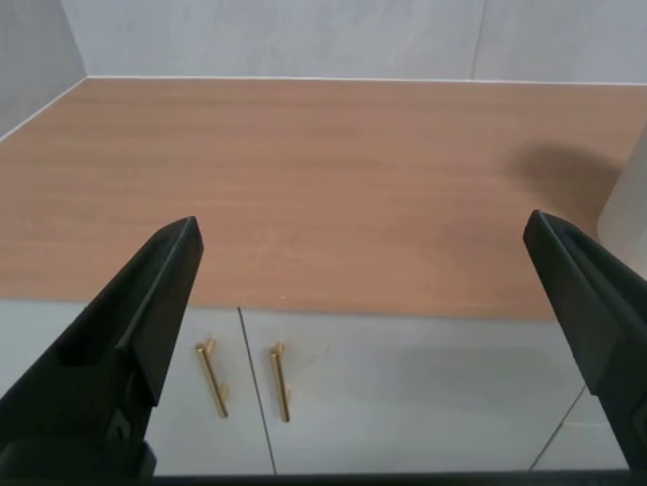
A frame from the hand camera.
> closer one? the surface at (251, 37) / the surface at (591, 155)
the surface at (591, 155)
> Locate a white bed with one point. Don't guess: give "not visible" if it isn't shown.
not visible
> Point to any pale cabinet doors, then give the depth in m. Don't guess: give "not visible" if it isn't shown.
(415, 392), 0.542m
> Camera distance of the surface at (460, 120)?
0.750m
